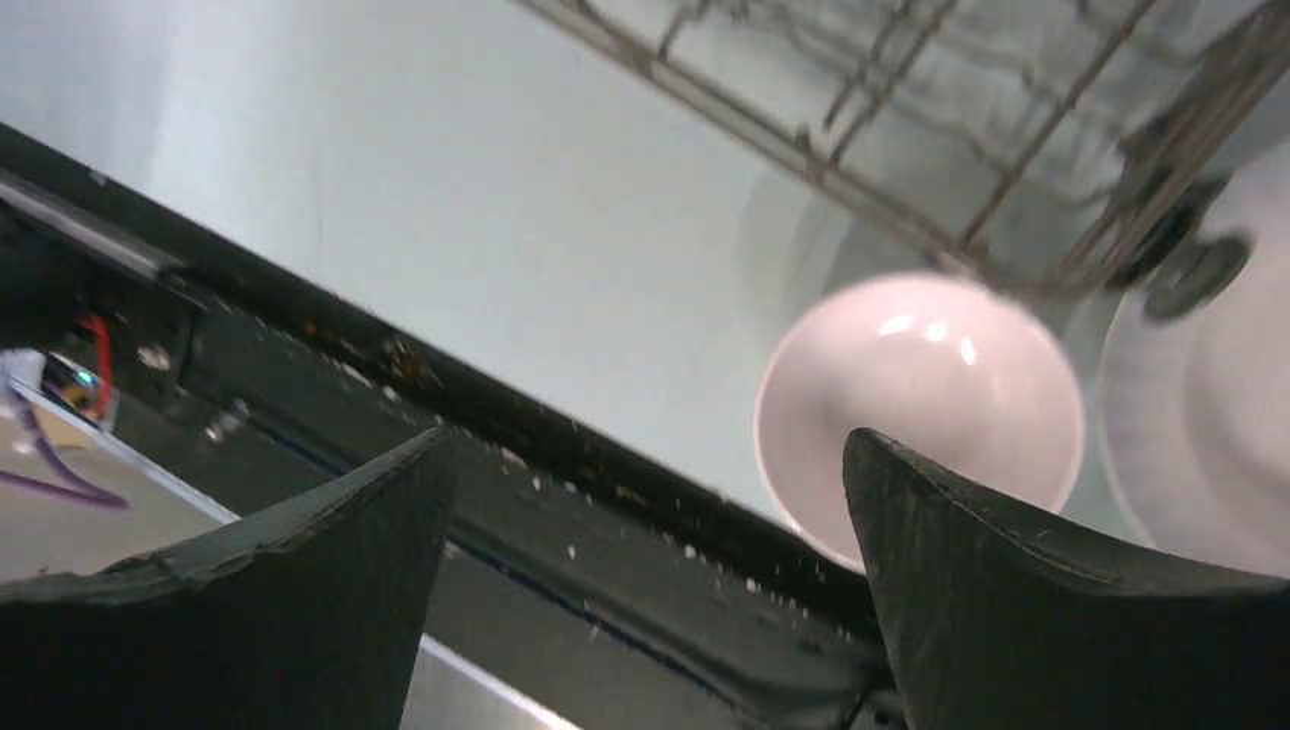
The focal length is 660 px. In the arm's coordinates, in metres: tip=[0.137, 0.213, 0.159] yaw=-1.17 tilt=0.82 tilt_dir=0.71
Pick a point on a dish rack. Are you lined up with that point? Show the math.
Dish rack: at (1108, 105)
Where the gripper would land if lowered straight down: (757, 366)
Offset right in the picture ≈ 0.130 m
Offset up in the picture ≈ 0.101 m
Picture right, in the arm's axes = (cos(yaw), sin(yaw)) = (cos(-1.17), sin(-1.17)) = (0.390, -0.921)
Picture up, in the arm's axes = (-sin(yaw), cos(yaw)) = (0.921, 0.390)
Move = offset right · picture right + offset up · picture up = 0.130 · (0.390, -0.921) + 0.101 · (0.921, 0.390) = (0.144, -0.080) m
Goal = tip + move = (0.137, 0.213) + (0.144, -0.080) = (0.281, 0.133) m
Distance to move = √(0.144² + (-0.080)²) = 0.165 m
Lined up (within 0.02 m)? 0.165 ≥ 0.02, so no
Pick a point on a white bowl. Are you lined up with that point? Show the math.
White bowl: at (916, 358)
Where the gripper would land if lowered straight down: (757, 366)
Offset right in the picture ≈ 0.067 m
Offset up in the picture ≈ 0.005 m
Picture right, in the arm's axes = (cos(yaw), sin(yaw)) = (cos(-1.17), sin(-1.17)) = (0.390, -0.921)
Picture up, in the arm's axes = (-sin(yaw), cos(yaw)) = (0.921, 0.390)
Move = offset right · picture right + offset up · picture up = 0.067 · (0.390, -0.921) + 0.005 · (0.921, 0.390) = (0.031, -0.060) m
Goal = tip + move = (0.137, 0.213) + (0.031, -0.060) = (0.168, 0.153) m
Distance to move = √(0.031² + (-0.060)²) = 0.068 m
Lined up (within 0.02 m)? 0.068 ≥ 0.02, so no
